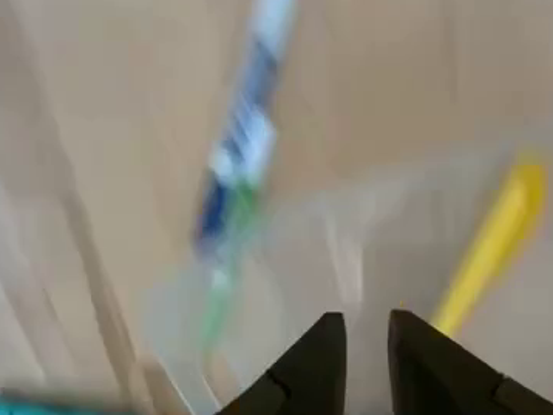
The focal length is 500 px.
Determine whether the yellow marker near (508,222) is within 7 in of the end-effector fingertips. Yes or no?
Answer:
Yes
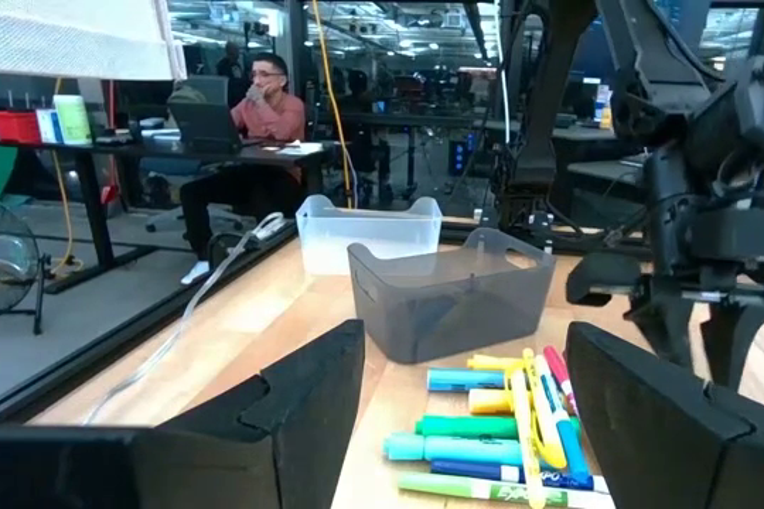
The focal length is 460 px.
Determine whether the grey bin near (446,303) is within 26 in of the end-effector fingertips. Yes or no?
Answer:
Yes
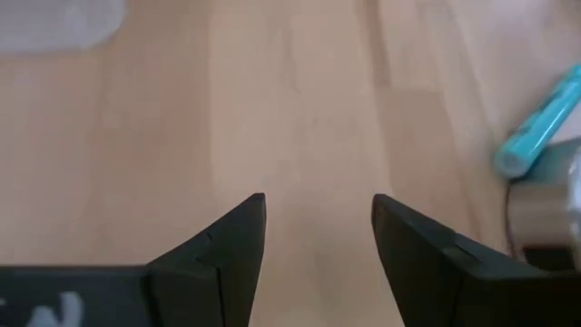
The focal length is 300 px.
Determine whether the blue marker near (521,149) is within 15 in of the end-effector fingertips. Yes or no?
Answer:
Yes
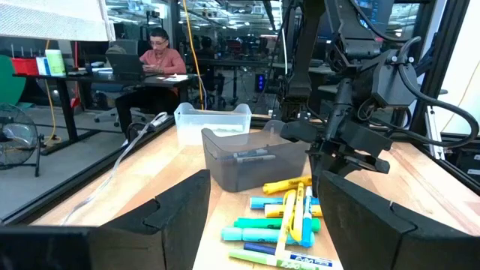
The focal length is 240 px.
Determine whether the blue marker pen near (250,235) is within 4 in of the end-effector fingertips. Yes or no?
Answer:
No
